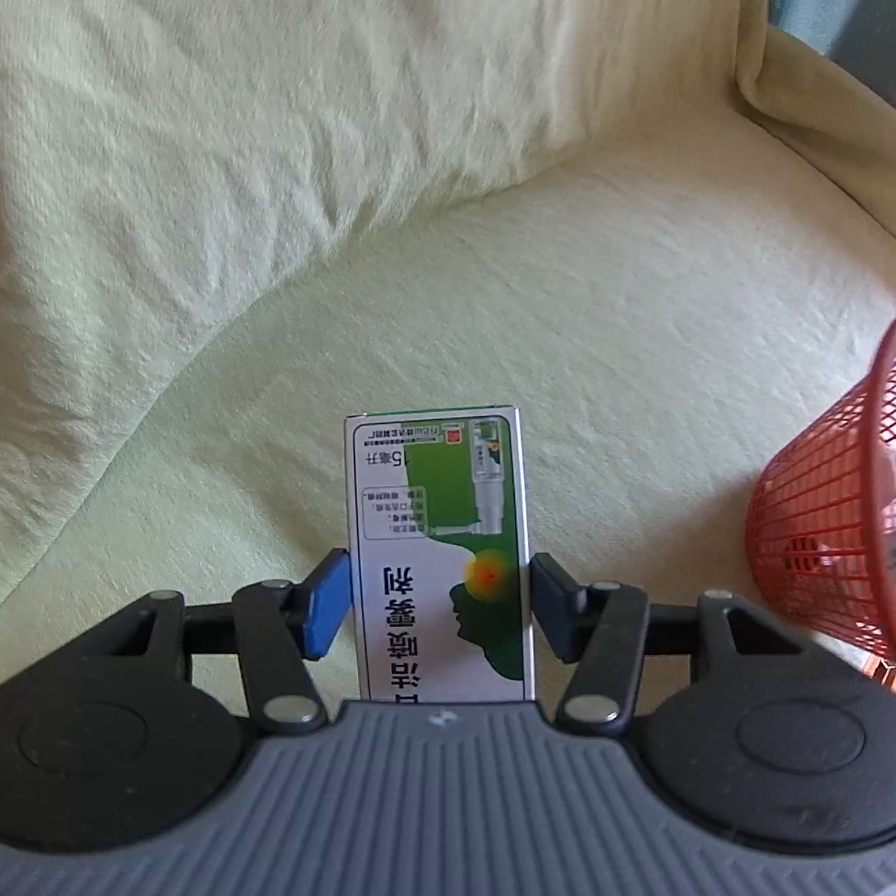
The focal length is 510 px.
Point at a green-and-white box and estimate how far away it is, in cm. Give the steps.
Pixel: (439, 540)
Endpoints: (353, 563), (528, 552)
Span in the image = √((528 − 353)² + (563 − 552)²) = 175 px
Physical span ≈ 4.6 cm
Distance = focal length × physical span / span in the image = 510 × 4.6 / 175 = 13.4 cm
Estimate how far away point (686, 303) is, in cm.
40.2
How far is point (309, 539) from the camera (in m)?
0.340
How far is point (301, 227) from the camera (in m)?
0.302
